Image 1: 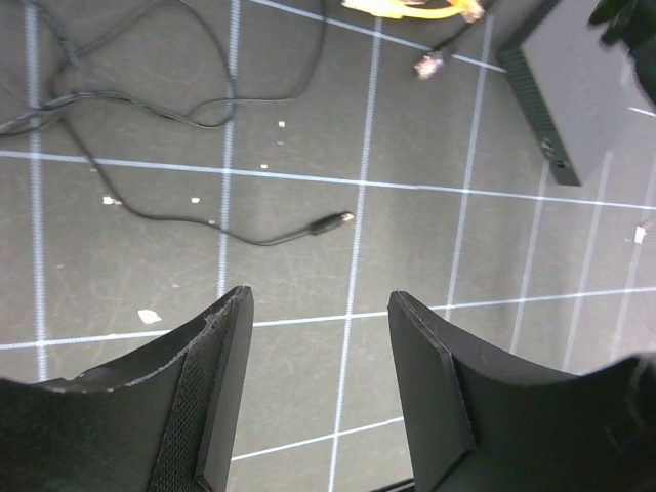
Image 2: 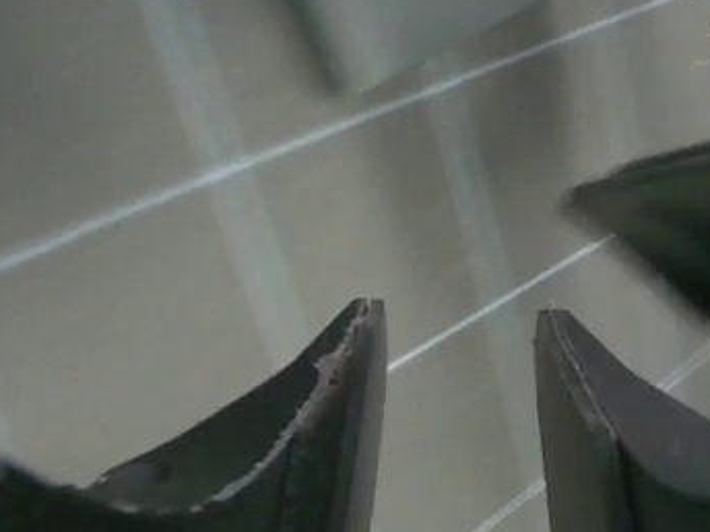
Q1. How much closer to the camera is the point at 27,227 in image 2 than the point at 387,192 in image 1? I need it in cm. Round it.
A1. 4 centimeters

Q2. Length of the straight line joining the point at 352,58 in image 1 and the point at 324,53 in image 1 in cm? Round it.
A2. approximately 2 centimeters

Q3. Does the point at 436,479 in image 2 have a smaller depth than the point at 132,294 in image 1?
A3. no

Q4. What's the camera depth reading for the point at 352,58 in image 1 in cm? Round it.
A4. approximately 29 centimeters

